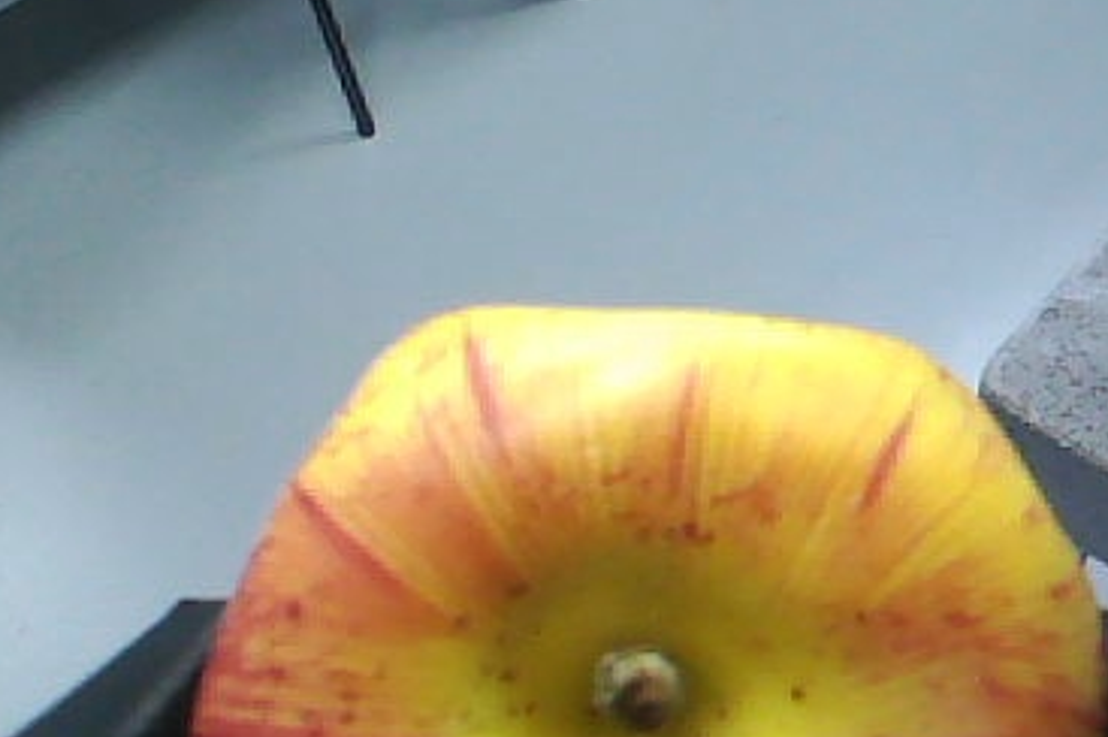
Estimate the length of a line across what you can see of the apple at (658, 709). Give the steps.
Physical size ≈ 6.0 cm
Edges: (197, 709), (1106, 709)
Apparent size = 1106 - 197 = 909 px
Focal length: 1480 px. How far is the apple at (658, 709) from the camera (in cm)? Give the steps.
Depth = focal length · physical size / apparent size = 1480 · 6.0 / 909 = 9.8 cm
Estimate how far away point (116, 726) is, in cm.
9.5
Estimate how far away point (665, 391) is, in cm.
10.5
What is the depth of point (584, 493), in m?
0.103
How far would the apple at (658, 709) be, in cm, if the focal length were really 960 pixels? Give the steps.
Depth = focal length · physical size / apparent size = 960 · 6.0 / 909 = 6.3 cm
